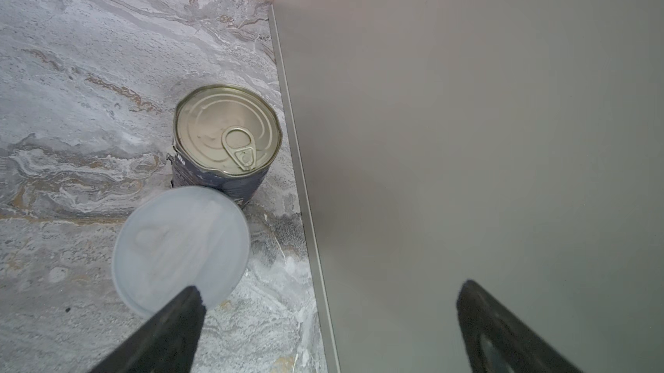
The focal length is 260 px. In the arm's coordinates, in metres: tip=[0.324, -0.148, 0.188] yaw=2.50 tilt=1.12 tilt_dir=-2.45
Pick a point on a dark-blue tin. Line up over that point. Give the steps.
Dark-blue tin: at (223, 150)
Spot straight below the gripper: (238, 325)
Offset right in the image: about -0.045 m
Offset up in the image: about 0.091 m
Image right, in the arm's axes = (cos(yaw), sin(yaw)) = (cos(2.50), sin(2.50)) = (-0.801, 0.598)
Image up, in the arm's axes = (-sin(yaw), cos(yaw)) = (-0.598, -0.801)
Move = offset right * image right + offset up * image up = -0.045 * (-0.801, 0.598) + 0.091 * (-0.598, -0.801) = (-0.018, -0.100) m
New position = tip + move = (0.324, -0.148) + (-0.018, -0.100) = (0.306, -0.248) m
Distance to move = sqrt((-0.018)^2 + (-0.100)^2) = 0.102 m
Lined up before the move (within 0.02 m)? 0.102 >= 0.02, so no
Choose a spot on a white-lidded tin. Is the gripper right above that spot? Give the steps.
White-lidded tin: at (182, 251)
Spot straight below the gripper: (238, 325)
Offset right in the image: about -0.054 m
Offset up in the image: about 0.032 m
Image right, in the arm's axes = (cos(yaw), sin(yaw)) = (cos(2.50), sin(2.50)) = (-0.801, 0.598)
Image up, in the arm's axes = (-sin(yaw), cos(yaw)) = (-0.598, -0.801)
Move = offset right * image right + offset up * image up = -0.054 * (-0.801, 0.598) + 0.032 * (-0.598, -0.801) = (0.024, -0.058) m
New position = tip + move = (0.324, -0.148) + (0.024, -0.058) = (0.348, -0.206) m
Distance to move = sqrt(0.024^2 + (-0.058)^2) = 0.063 m
Lined up (within 0.02 m)? 0.063 >= 0.02, so no
